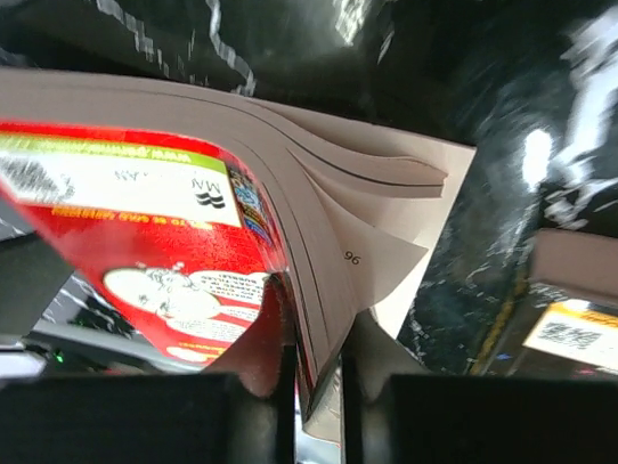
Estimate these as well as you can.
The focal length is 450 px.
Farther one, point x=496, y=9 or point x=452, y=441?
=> point x=496, y=9
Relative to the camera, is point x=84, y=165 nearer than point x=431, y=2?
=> no
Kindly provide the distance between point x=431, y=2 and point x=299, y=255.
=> ~0.056 m
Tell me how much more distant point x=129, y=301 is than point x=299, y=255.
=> ~0.087 m
